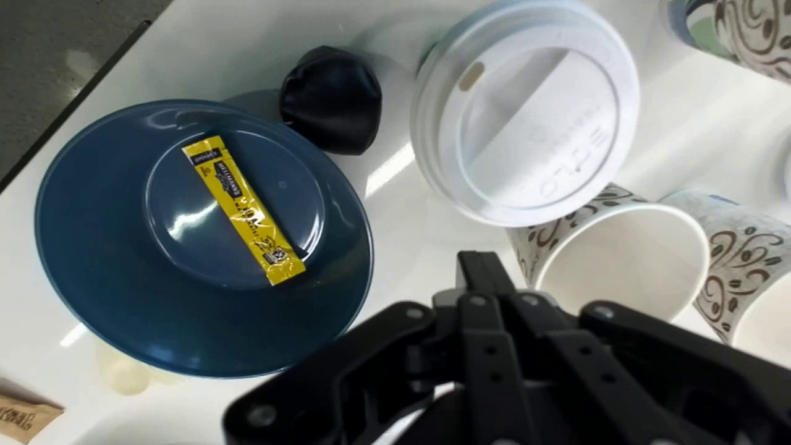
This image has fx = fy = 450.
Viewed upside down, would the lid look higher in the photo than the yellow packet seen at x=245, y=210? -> No
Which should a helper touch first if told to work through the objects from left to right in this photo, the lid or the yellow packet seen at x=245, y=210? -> The yellow packet
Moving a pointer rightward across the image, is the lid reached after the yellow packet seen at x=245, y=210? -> Yes
